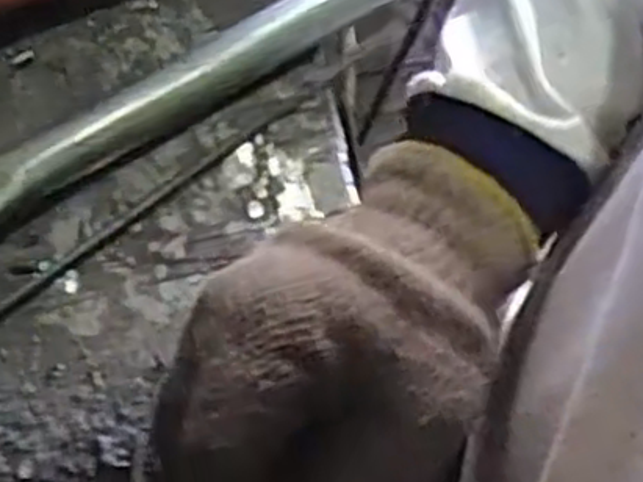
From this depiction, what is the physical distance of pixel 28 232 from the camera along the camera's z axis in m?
0.386

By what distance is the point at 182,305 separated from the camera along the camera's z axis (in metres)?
0.382

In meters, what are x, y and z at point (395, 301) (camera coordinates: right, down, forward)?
(0.020, 0.017, 0.301)

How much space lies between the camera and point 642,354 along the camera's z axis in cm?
27.0

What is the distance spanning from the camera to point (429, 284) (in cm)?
31.0

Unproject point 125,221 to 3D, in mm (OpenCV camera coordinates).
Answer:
(-76, -8, 392)

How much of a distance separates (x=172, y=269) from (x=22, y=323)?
6.0cm

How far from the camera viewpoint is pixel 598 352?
27.9 cm

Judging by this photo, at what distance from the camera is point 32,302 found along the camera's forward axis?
375 millimetres

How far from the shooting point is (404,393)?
29.7 centimetres

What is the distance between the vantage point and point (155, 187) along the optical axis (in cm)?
39.8

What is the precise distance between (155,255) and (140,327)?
30mm

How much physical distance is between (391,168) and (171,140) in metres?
0.100

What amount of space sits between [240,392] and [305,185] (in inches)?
5.34

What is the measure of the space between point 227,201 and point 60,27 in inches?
4.19

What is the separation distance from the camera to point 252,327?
295 millimetres

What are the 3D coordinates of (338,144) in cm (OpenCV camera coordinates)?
(0.6, -3.9, 41.4)

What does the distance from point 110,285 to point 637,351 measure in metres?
0.194
